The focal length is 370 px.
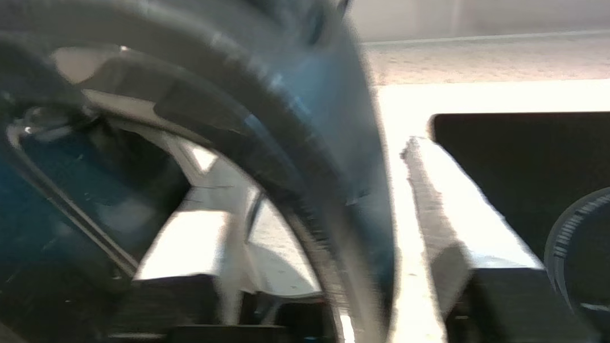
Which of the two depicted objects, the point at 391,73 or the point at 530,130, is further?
the point at 391,73

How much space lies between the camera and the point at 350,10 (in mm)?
367

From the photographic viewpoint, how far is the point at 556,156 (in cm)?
30.3

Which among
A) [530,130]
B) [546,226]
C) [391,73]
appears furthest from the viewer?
[391,73]

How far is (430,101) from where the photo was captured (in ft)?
1.209

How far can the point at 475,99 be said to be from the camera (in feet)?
1.182

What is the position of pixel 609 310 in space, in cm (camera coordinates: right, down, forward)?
(18.3, 8.4, 22.3)

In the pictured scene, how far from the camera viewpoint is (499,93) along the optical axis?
362 mm

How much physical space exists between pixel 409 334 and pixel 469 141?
0.584ft

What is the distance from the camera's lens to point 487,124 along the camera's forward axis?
0.337 metres

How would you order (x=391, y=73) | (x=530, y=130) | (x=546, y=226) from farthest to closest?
(x=391, y=73) → (x=530, y=130) → (x=546, y=226)

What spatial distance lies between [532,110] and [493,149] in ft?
0.223

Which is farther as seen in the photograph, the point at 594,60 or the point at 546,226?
the point at 594,60

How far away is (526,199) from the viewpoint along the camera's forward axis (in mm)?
280

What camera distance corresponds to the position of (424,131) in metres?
0.343

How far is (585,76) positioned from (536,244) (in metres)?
0.207

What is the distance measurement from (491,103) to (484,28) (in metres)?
0.076

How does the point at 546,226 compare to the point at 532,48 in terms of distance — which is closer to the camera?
the point at 546,226

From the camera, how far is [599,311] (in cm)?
22.3

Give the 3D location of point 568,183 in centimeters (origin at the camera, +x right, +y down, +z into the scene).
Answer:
(20.3, 0.9, 28.5)

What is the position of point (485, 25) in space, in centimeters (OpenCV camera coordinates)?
(17.6, -14.3, 36.0)

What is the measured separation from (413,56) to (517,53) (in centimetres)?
10.0

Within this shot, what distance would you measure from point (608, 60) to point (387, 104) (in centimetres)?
21.0
